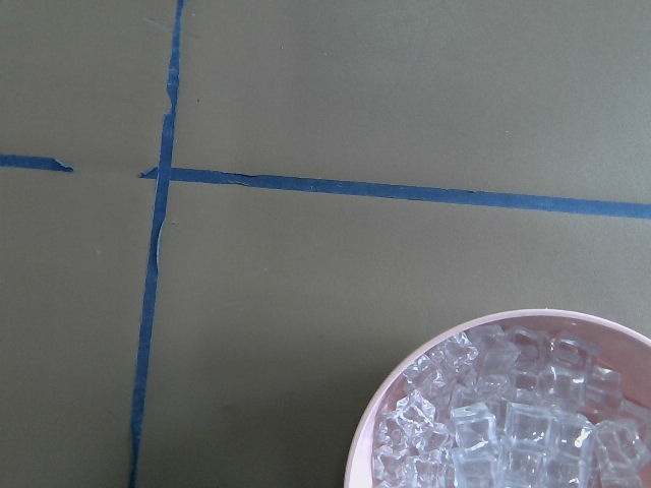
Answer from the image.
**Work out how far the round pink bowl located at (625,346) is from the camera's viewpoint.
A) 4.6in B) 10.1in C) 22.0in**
B) 10.1in

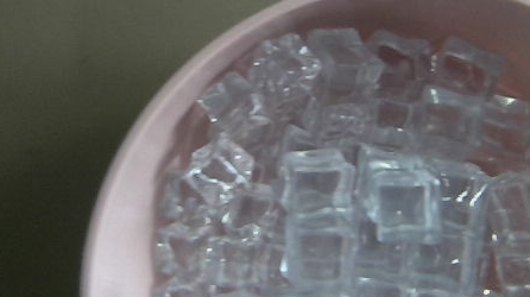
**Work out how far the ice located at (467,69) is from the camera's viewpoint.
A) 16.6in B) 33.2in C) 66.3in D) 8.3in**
D) 8.3in

